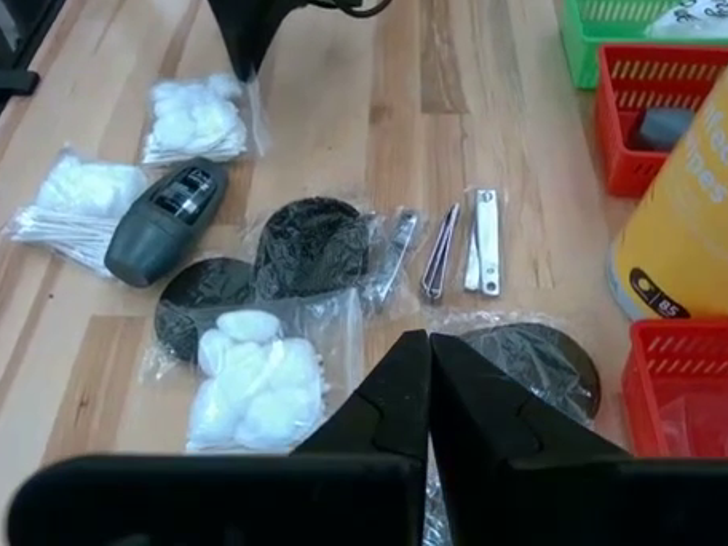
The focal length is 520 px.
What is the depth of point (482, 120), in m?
0.43
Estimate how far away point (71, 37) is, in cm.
49.6
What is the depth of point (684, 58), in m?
0.39
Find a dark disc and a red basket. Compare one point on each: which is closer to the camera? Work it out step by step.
Dark disc: at (209, 284), depth ≈ 34.3 cm
Red basket: at (656, 75), depth ≈ 39.8 cm
Comparison: 34.3 < 39.8
Answer: dark disc
